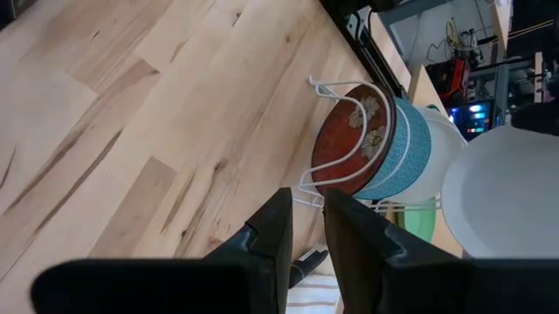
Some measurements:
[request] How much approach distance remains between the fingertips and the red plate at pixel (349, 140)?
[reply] About 0.381 m
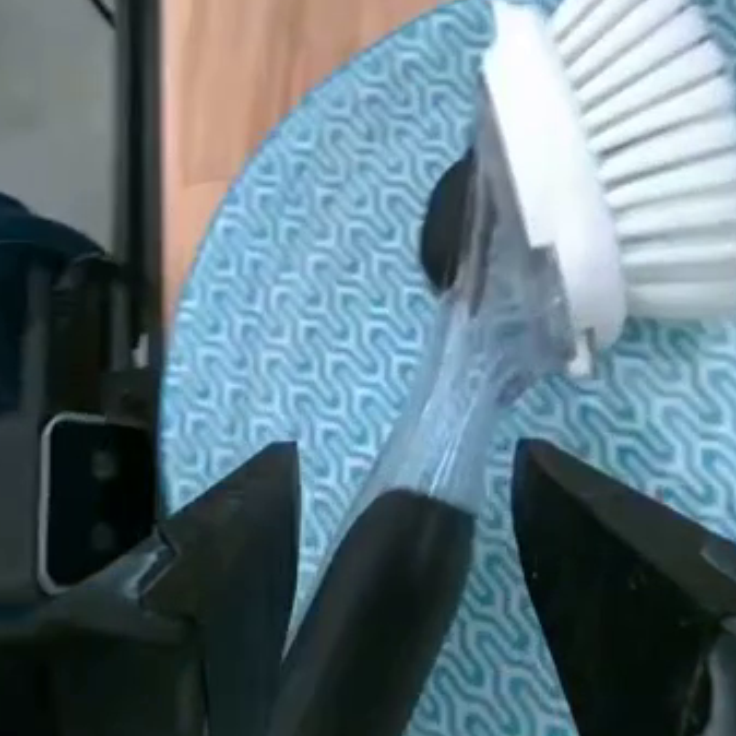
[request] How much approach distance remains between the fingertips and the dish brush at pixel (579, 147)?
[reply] About 0.049 m
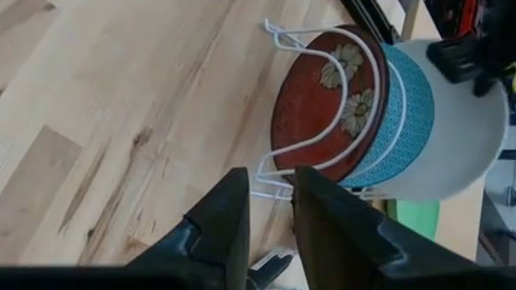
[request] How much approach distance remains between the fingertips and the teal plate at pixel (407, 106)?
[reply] About 0.379 m
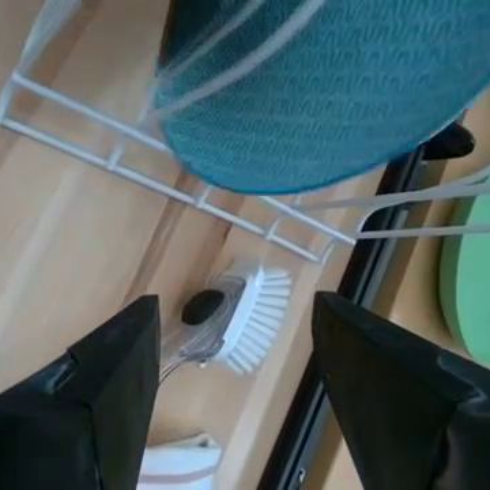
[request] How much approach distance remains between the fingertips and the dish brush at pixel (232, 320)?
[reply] About 0.178 m
